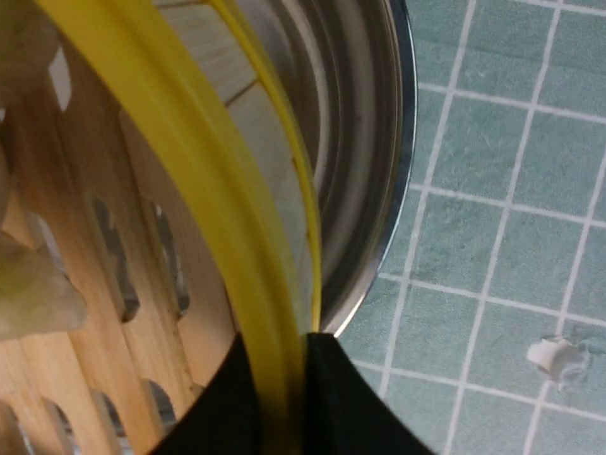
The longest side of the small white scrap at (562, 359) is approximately 29 mm.
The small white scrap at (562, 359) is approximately 20 mm in width.
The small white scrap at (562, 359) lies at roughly 284 mm from the camera.
